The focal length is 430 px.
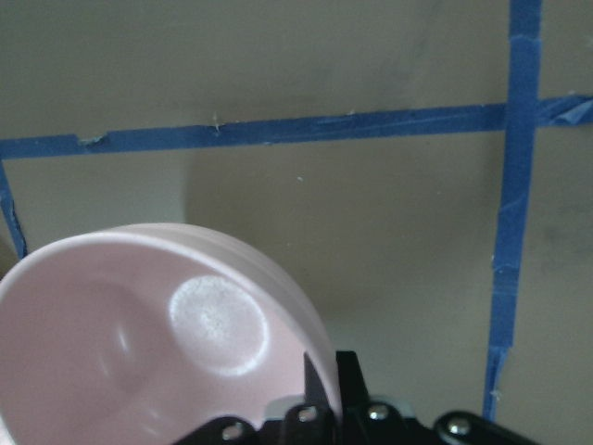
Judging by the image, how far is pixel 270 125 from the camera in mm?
175

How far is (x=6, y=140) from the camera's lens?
0.208m

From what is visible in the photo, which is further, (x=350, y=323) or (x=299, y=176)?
(x=350, y=323)

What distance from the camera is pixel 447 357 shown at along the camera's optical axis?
19.6cm

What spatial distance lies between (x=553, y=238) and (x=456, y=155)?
0.050 metres

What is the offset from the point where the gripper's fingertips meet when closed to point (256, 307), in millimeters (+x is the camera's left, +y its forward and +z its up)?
(30, 27, 21)

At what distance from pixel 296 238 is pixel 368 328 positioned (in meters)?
0.055

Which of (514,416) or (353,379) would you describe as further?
(514,416)

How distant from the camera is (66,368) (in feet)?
0.556

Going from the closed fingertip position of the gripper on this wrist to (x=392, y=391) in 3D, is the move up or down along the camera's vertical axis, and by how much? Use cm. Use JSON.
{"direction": "down", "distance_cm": 2.4}

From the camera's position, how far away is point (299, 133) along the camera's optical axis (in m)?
0.174

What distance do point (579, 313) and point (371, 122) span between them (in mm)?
115

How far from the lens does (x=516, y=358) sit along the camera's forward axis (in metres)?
0.188

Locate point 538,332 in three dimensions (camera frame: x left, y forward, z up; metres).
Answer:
(-0.102, 0.182, -0.046)

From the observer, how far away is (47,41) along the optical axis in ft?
0.604

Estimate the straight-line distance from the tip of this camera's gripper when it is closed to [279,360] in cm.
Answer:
3.5

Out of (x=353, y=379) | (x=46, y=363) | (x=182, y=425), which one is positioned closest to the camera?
(x=353, y=379)

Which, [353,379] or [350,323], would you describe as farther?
[350,323]

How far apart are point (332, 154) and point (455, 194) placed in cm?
5.1

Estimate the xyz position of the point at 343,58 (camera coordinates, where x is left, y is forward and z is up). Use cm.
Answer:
(-1.7, 15.9, 6.1)

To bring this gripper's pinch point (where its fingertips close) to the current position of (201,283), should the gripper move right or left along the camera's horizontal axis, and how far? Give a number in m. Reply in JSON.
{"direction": "left", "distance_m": 0.054}

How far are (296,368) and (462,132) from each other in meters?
0.115

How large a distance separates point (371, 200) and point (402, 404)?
0.084m

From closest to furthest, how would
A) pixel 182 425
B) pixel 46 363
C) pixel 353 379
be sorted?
pixel 353 379 < pixel 46 363 < pixel 182 425

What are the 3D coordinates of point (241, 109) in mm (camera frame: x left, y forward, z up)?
(23, 176, 47)

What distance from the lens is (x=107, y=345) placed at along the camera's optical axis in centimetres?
18.1

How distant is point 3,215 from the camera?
227 mm
